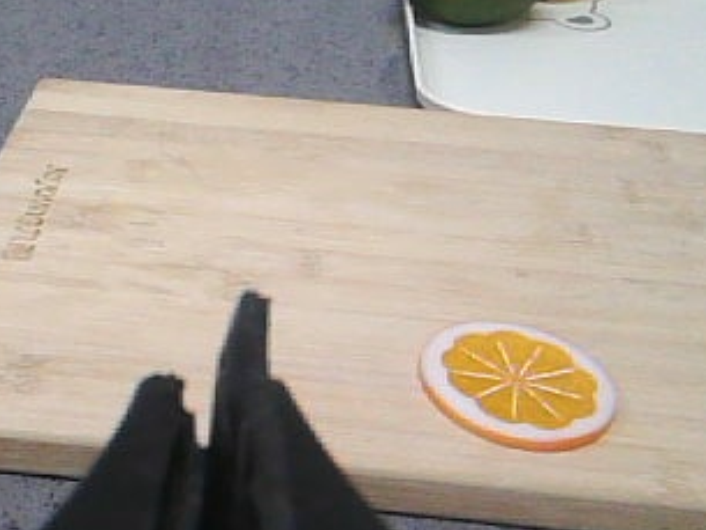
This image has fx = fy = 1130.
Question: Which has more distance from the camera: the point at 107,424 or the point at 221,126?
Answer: The point at 221,126.

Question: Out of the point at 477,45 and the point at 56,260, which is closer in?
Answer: The point at 56,260.

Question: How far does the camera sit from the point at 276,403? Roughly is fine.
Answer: 110 mm.

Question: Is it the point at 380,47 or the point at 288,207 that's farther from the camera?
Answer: The point at 380,47.

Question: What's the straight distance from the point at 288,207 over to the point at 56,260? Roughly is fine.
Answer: 94 mm.

